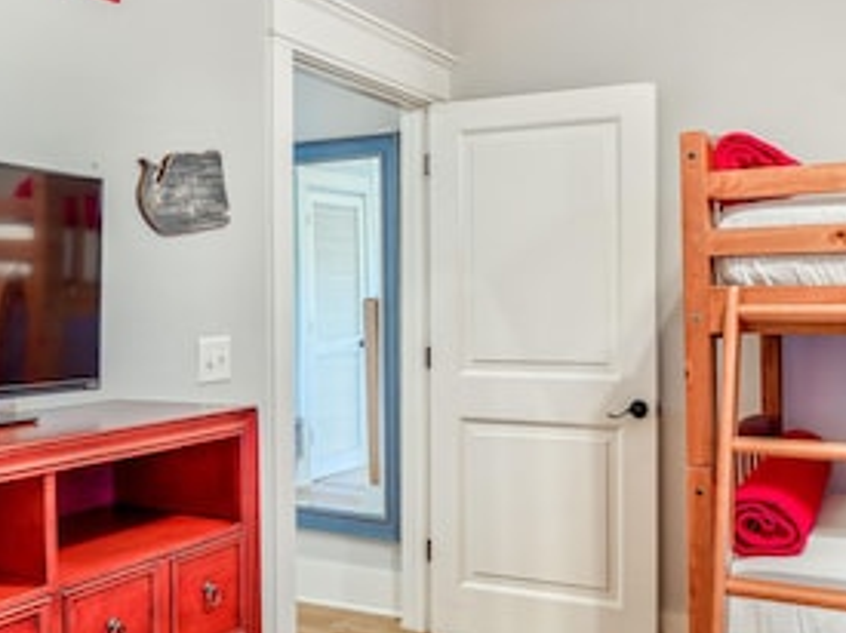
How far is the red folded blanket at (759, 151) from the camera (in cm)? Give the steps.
Endpoints: (710, 163), (796, 159)
True span ≈ 22.6 cm
Apparent span = √((796 - 710)² + (163 - 159)²) = 86 px
Focal length ≈ 910 px
Depth = focal length × true span / apparent span = 910 × 22.6 / 86 = 239.1 cm
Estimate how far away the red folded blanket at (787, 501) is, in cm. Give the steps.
Endpoints: (782, 457), (782, 558)
True span ≈ 24.0 cm
Apparent span = 558 - 457 = 101 px
Depth = focal length × true span / apparent span = 910 × 24.0 / 101 = 216.2 cm
